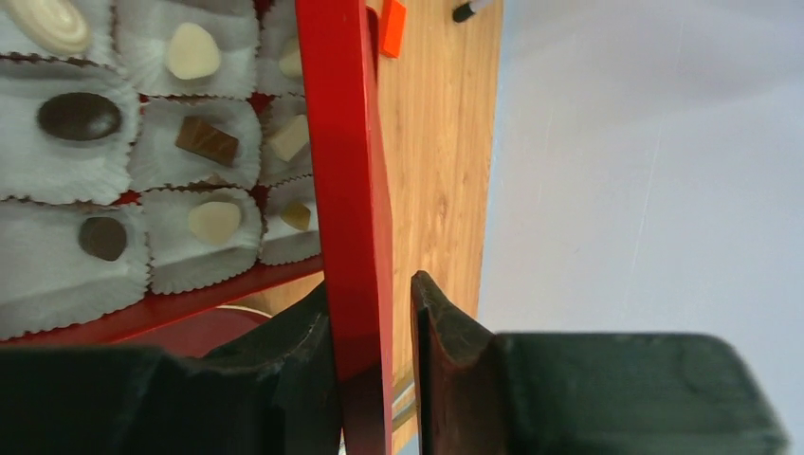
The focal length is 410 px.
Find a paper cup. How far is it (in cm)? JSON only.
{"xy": [63, 288], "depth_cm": 22.9}
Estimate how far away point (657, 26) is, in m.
0.521
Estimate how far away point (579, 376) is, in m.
0.032
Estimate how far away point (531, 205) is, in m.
0.664
